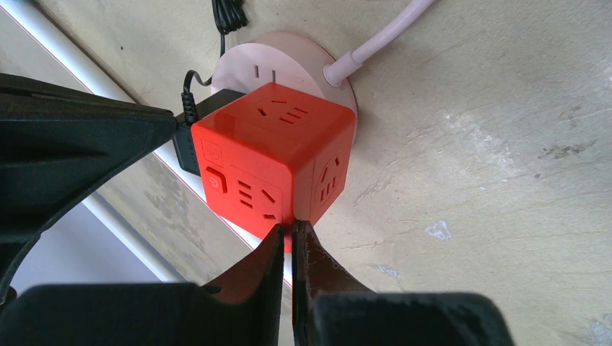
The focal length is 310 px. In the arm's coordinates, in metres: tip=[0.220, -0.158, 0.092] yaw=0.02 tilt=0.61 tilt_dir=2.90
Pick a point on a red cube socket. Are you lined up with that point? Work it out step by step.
Red cube socket: pixel (273, 142)
Spot straight below the gripper: (317, 201)
Error right in the image ≈ -0.014 m
Error up in the image ≈ 0.038 m
Image right, in the arm's axes = (cos(yaw), sin(yaw)) = (cos(0.02), sin(0.02)) = (1.000, 0.020)
Image up, in the arm's axes = (-sin(yaw), cos(yaw)) = (-0.020, 1.000)
Move = error right · image right + error up · image up = -0.014 · (1.000, 0.020) + 0.038 · (-0.020, 1.000) = (-0.015, 0.038) m
Target = tip + move = (0.220, -0.158) + (-0.015, 0.038) = (0.205, -0.120) m
Distance to move = √((-0.015)² + 0.038²) = 0.041 m
Lined up (within 0.02 m)? 0.041 ≥ 0.02, so no
